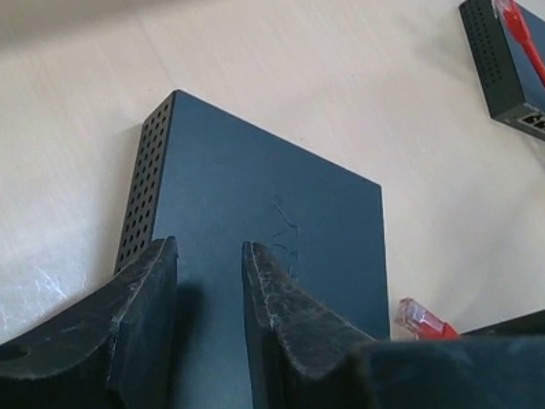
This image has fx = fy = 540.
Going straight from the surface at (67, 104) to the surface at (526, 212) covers twelve inches.
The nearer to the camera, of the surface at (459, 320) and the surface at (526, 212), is the surface at (459, 320).
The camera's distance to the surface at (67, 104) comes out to seven inches.
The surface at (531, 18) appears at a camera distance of seventeen inches.
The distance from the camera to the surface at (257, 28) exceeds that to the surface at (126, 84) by two inches.
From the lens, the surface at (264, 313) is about four inches away.
